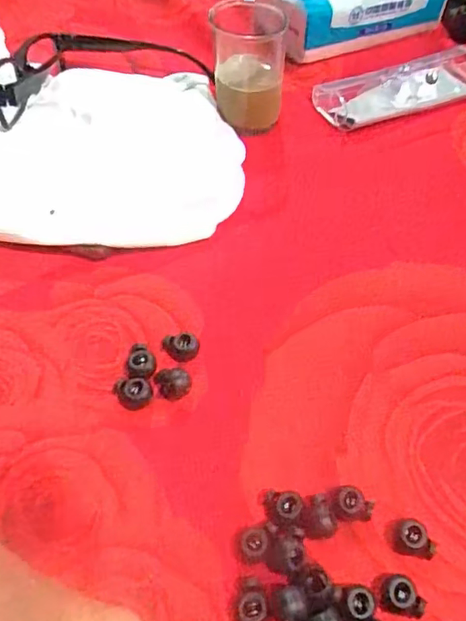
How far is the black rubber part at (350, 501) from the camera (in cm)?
25.1
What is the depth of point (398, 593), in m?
0.22
